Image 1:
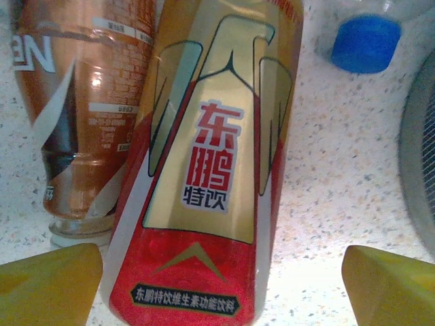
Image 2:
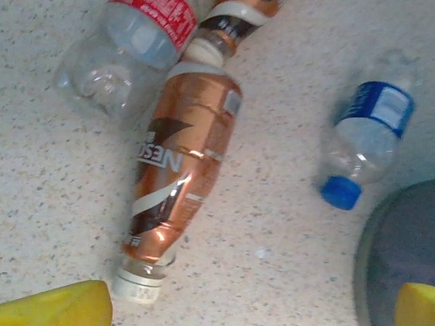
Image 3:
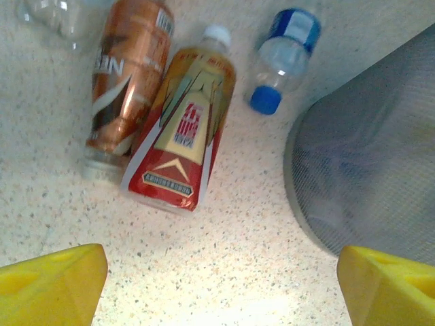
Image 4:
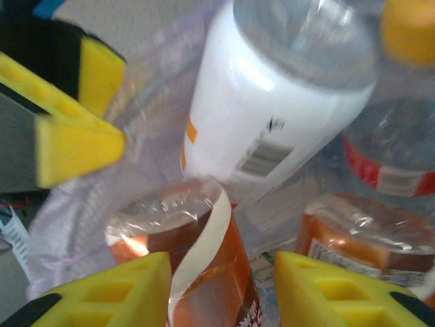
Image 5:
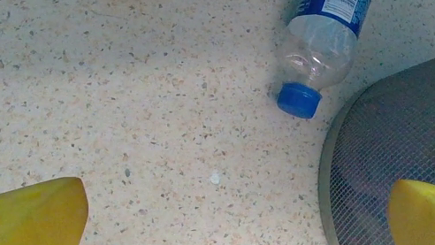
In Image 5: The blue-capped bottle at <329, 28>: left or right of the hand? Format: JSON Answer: {"estimate": "right"}
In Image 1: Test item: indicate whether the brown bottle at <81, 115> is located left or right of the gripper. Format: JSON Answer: {"estimate": "left"}
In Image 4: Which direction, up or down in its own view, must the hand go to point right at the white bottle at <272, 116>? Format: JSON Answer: {"estimate": "up"}
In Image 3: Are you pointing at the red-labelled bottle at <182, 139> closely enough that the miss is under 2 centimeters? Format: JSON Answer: {"estimate": false}
